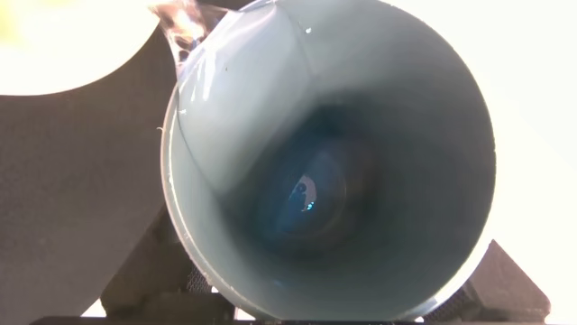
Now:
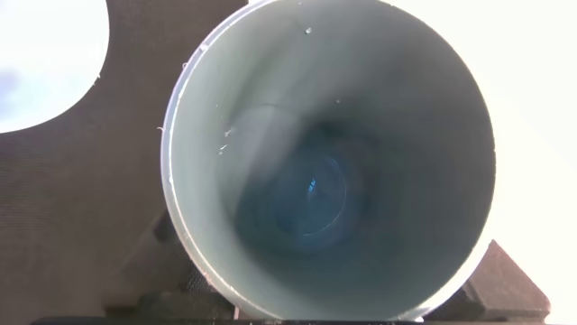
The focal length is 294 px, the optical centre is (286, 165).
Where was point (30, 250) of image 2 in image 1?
out of view
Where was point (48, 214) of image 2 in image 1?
out of view
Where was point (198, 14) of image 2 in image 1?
out of view
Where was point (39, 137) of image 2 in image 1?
out of view
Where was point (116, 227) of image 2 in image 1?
out of view
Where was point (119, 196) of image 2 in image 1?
out of view
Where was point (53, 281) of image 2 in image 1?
out of view
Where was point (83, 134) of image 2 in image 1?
out of view
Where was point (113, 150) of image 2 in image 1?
out of view
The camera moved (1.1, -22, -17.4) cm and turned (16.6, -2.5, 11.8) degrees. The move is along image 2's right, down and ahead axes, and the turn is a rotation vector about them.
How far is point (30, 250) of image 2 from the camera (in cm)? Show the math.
Same point in image 1: out of view, so can't triangulate
Depth by eye ≈ 19.8 cm
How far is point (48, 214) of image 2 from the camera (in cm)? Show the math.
Same point in image 1: out of view, so can't triangulate
Depth by eye ≈ 20.2 cm
